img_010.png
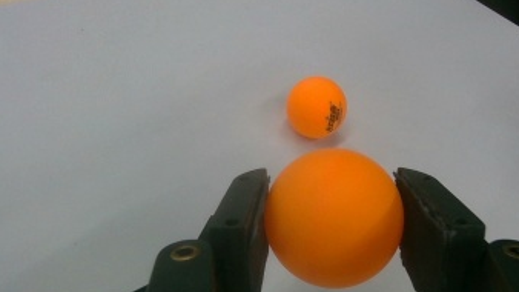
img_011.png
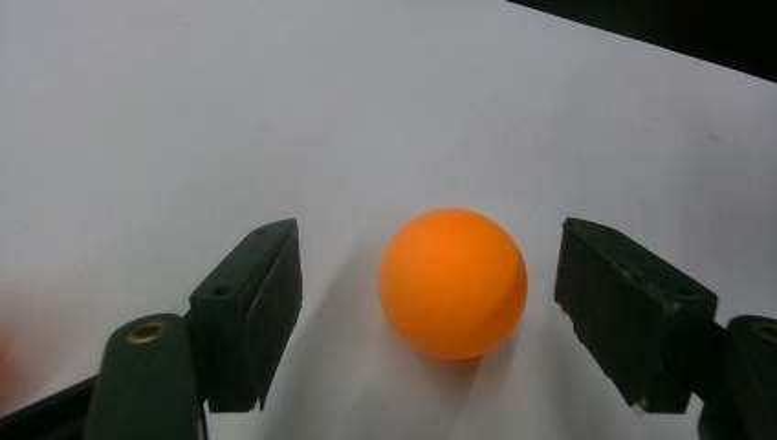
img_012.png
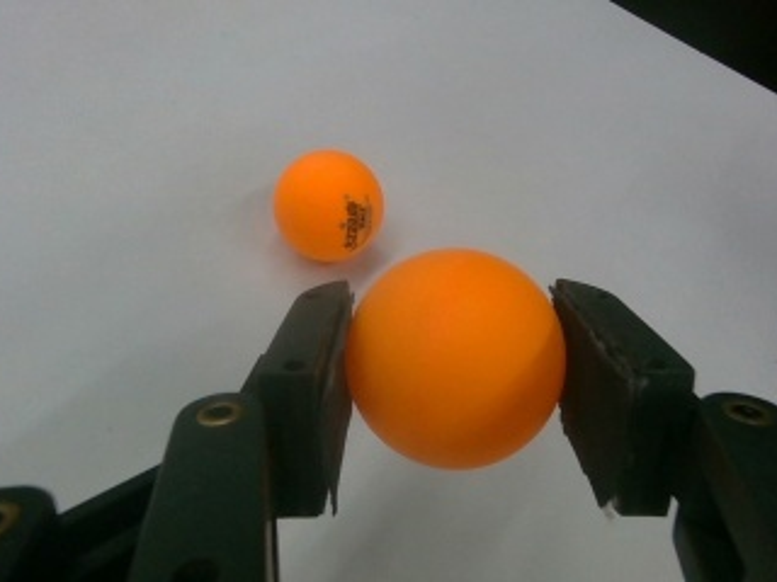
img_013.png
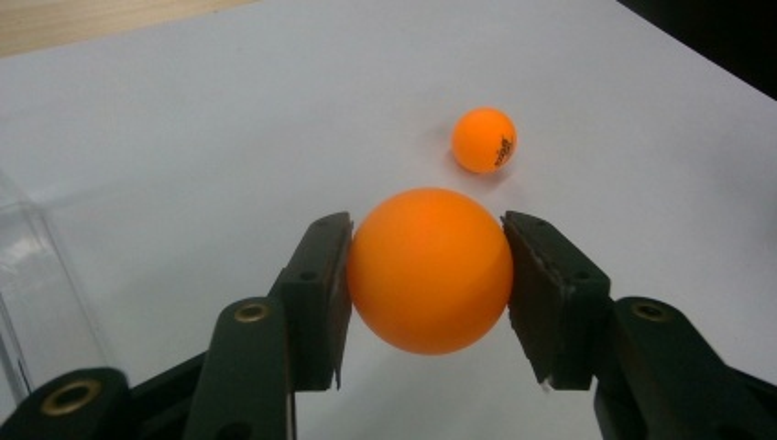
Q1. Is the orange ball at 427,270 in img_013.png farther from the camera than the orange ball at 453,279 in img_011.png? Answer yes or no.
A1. no

